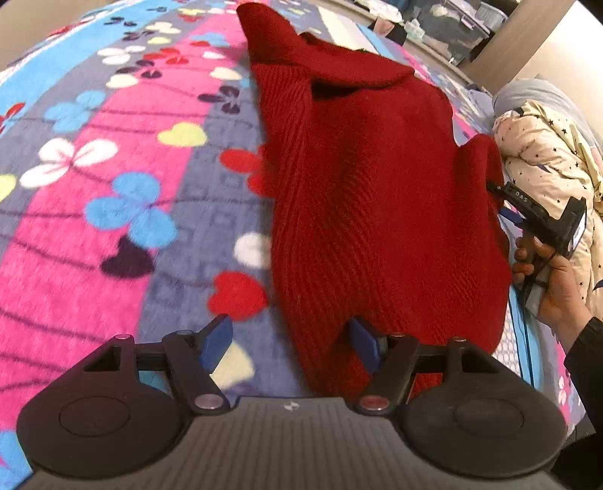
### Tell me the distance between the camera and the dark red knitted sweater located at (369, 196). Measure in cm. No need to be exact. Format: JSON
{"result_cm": 21}

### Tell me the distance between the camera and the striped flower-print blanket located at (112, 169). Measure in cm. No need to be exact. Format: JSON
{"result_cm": 18}

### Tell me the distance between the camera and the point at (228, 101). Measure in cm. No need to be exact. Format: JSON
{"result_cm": 27}

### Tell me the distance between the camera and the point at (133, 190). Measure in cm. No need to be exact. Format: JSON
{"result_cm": 18}

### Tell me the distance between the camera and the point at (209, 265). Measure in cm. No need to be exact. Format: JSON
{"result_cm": 17}

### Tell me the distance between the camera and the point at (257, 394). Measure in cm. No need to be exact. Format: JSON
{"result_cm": 14}

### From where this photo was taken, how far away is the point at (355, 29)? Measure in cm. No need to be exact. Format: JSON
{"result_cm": 85}

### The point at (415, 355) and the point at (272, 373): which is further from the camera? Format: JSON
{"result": "point at (272, 373)"}

